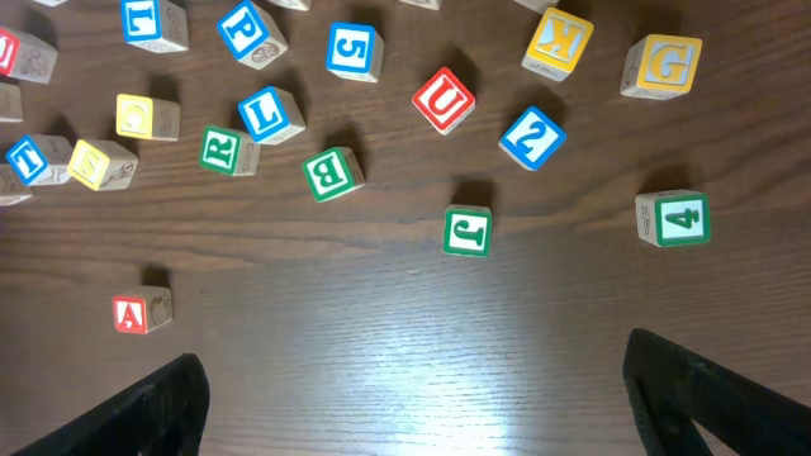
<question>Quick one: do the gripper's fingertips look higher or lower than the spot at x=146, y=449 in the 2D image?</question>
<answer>In the 2D image, the gripper's fingertips appear higher than the spot at x=146, y=449.</answer>
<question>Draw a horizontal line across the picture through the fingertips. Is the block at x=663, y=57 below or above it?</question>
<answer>The block at x=663, y=57 appears above the fingertips in the picture.</answer>
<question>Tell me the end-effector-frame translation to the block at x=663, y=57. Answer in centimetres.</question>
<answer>Go 15.1 centimetres right, 6.2 centimetres up and 18.5 centimetres forward.</answer>
